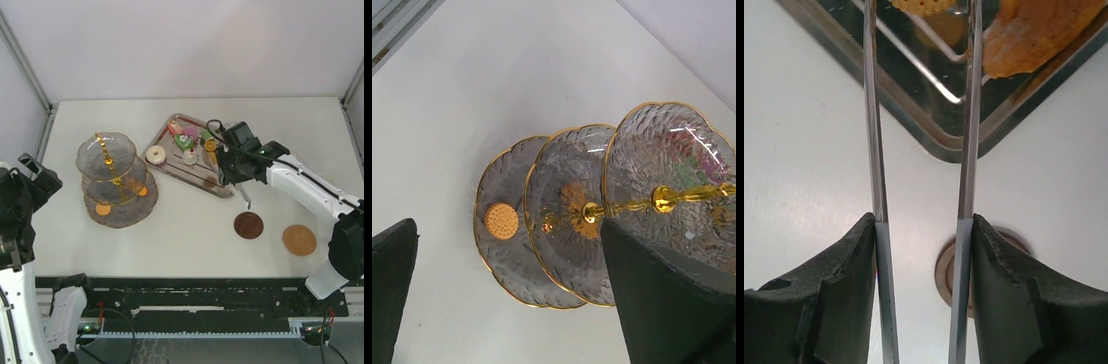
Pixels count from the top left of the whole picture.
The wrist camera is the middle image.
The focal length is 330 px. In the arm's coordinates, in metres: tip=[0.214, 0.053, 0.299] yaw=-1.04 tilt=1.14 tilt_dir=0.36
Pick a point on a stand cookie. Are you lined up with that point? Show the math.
Stand cookie: pixel (500, 220)
Going straight down, the gripper lands at: (429, 248)
Error right in the picture ≈ 0.090 m
Error up in the picture ≈ 0.037 m
Picture right, in the arm's axes = (cos(yaw), sin(yaw)) = (cos(-1.04), sin(-1.04)) = (0.506, -0.862)
Picture up, in the arm's axes = (-sin(yaw), cos(yaw)) = (0.862, 0.506)
Move = error right × picture right + error up × picture up = 0.090 × (0.506, -0.862) + 0.037 × (0.862, 0.506) = (0.077, -0.059) m
Goal = tip + move = (0.214, 0.053) + (0.077, -0.059) = (0.291, -0.006) m
Length of the move = √(0.077² + (-0.059)²) = 0.097 m
Lined up (within 0.02 m)? 0.097 ≥ 0.02, so no
